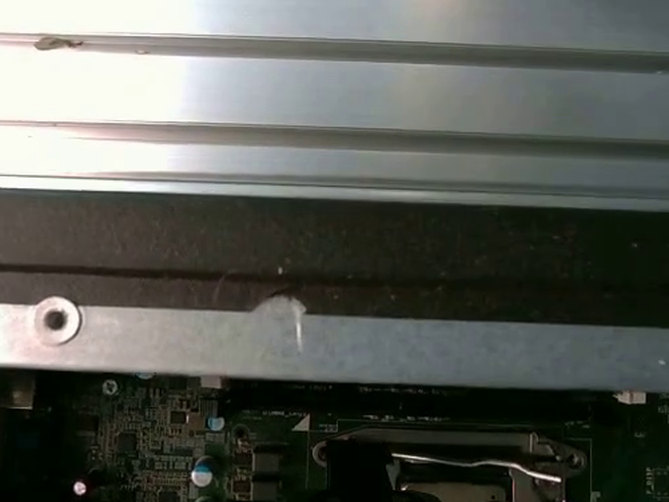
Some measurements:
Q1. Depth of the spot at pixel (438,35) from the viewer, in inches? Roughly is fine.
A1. 9 in

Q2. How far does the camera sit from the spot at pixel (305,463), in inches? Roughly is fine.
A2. 8 in

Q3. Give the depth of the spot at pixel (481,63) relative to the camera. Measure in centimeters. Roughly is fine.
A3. 23 cm

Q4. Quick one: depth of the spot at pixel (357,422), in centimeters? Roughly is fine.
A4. 20 cm

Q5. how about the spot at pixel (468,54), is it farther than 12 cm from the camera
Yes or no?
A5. yes

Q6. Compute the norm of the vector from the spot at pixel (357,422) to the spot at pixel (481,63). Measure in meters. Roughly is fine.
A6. 0.16 m

